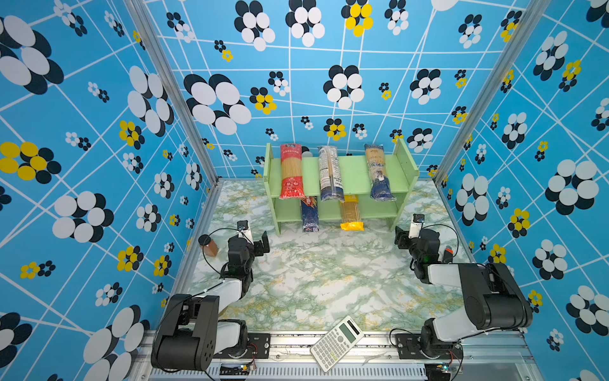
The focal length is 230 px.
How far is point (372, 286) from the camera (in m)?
0.88
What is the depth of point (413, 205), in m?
1.12
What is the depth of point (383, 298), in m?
0.85
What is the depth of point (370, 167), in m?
0.86
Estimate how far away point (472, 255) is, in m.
1.00
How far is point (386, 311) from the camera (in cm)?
82.2
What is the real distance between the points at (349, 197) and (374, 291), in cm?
36.6
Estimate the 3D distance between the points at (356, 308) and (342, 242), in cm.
26.6
